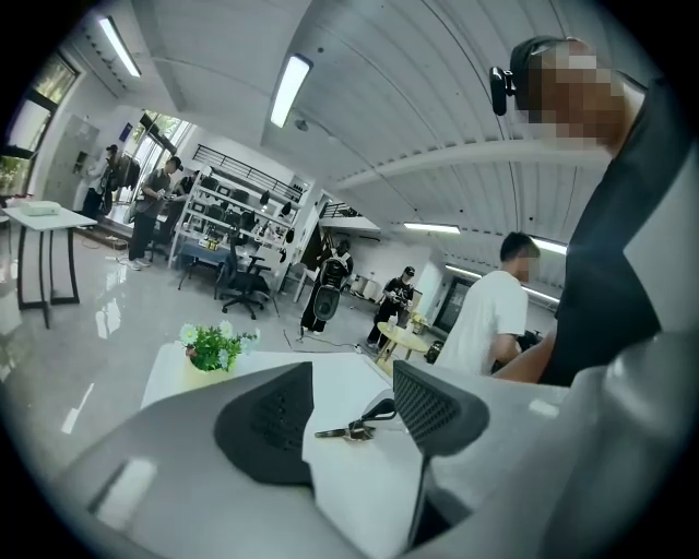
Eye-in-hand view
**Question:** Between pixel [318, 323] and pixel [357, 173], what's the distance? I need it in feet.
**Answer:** 9.2 ft.

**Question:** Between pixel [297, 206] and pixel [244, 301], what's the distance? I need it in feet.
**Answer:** 6.9 ft.

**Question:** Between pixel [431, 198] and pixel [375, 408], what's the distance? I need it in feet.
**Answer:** 10.4 ft.

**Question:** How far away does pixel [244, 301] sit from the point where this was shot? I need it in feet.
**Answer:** 6.6 ft.

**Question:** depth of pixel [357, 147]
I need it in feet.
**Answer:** 6.9 ft.

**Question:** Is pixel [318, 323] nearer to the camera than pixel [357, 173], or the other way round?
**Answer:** Pixel [318, 323].

